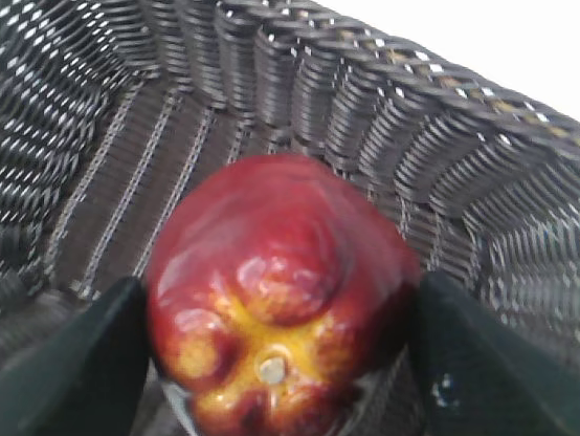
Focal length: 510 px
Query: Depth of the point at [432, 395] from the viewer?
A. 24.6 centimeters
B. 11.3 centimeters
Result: B.
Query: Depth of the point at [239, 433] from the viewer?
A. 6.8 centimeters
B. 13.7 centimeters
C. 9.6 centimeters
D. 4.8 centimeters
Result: C.
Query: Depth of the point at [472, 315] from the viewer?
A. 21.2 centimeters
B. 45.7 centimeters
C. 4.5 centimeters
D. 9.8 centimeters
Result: D.
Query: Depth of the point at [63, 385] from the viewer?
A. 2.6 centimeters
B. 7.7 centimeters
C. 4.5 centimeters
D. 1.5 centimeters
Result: B.
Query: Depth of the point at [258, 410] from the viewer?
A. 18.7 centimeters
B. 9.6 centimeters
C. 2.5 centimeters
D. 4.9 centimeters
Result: B.
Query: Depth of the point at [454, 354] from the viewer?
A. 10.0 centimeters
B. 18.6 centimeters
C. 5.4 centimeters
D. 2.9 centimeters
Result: A.
